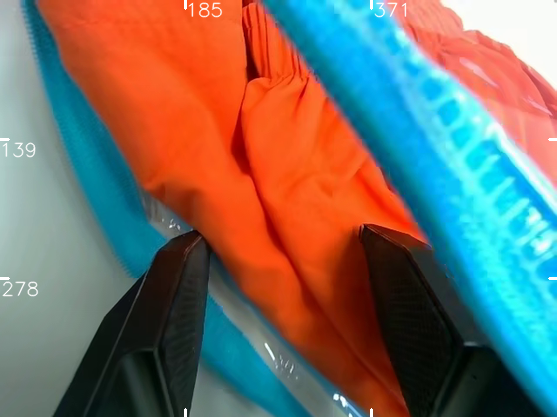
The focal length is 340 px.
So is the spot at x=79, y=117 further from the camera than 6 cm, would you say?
Yes
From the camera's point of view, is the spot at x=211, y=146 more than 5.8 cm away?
Yes
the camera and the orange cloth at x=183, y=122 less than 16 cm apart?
Yes
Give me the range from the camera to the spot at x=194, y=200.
8.7 cm
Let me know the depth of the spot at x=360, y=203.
9.9 cm
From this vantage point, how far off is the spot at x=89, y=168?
9.3 cm
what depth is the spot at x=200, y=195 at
8.6 cm
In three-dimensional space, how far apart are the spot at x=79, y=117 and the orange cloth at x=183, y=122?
3.1 cm
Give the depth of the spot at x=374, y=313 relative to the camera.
9.1 cm
